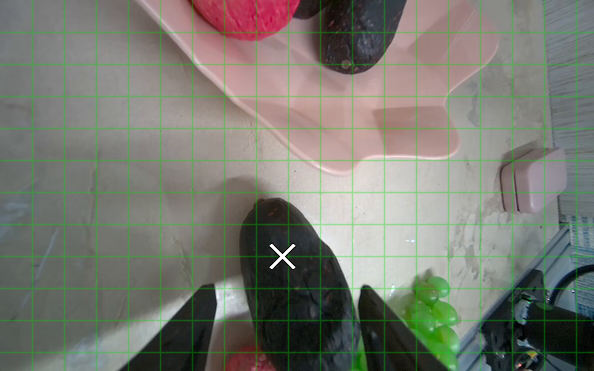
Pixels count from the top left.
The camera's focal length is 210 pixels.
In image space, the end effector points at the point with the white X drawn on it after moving up.
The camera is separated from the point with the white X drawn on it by 10 cm.
